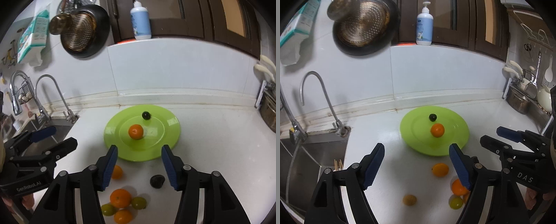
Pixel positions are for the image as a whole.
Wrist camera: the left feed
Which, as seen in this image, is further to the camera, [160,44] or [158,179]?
[160,44]

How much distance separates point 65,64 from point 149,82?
0.38 m

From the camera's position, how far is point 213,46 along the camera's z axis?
0.23 m

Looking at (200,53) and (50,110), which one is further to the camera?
(50,110)

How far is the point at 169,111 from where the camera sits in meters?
0.33

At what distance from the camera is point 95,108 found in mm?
456

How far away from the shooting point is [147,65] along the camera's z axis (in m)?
0.33

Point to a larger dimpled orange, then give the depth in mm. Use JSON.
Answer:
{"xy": [121, 198], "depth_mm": 146}

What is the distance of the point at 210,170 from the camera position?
0.596ft

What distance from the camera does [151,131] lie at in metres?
0.30

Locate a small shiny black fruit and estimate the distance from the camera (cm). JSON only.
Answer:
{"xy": [146, 115], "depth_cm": 32.7}

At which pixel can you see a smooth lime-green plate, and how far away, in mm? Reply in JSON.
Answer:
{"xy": [172, 138], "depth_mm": 255}

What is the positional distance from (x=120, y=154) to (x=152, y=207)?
0.14 metres

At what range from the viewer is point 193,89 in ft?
1.17

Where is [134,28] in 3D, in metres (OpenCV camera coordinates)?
(-0.017, -0.299, 0.258)

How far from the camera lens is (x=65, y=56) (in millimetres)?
319

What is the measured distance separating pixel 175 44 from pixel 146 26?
110 millimetres

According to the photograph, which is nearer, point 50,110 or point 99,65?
point 99,65

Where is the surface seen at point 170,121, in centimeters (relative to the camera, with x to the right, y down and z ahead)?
(8.9, 1.0, 30.3)

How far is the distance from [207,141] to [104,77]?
0.42m
